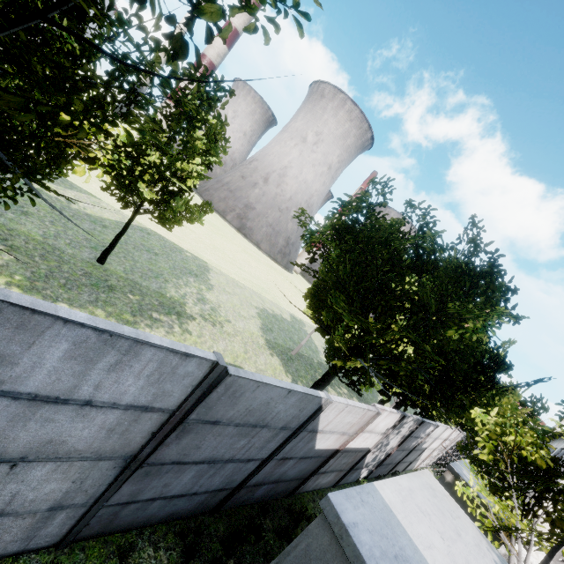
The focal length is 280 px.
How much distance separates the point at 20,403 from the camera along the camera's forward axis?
2.65 meters

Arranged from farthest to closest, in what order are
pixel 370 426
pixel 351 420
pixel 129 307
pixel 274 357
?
pixel 274 357
pixel 129 307
pixel 370 426
pixel 351 420

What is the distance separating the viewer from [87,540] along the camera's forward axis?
4.39m

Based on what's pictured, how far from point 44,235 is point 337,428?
11.7 m

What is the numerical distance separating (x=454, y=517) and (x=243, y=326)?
43.0ft

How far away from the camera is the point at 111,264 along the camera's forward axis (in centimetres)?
1195

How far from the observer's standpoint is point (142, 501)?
14.8ft

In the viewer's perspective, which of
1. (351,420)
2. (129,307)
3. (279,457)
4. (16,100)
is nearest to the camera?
(16,100)

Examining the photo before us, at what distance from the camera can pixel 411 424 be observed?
11078 millimetres

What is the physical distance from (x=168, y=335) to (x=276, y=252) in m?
64.7

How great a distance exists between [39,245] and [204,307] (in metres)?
7.62

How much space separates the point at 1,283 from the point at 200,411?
7103 mm

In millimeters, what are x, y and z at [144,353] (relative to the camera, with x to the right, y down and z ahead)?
(-1482, 776, 3049)

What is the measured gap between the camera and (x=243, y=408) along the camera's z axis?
4.32 m

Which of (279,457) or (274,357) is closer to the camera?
(279,457)

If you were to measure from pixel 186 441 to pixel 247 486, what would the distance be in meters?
3.16

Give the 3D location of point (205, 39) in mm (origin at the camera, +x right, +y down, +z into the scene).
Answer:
(-990, -3155, 3664)

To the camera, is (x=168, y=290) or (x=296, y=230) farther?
(x=296, y=230)

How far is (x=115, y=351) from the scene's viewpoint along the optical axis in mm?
2850

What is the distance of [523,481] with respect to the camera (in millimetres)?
6695

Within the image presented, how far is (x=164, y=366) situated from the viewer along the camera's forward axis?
3275 mm

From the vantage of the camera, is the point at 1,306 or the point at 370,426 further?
the point at 370,426

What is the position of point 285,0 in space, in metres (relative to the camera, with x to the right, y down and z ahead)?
(0.03, -3.06, 3.06)
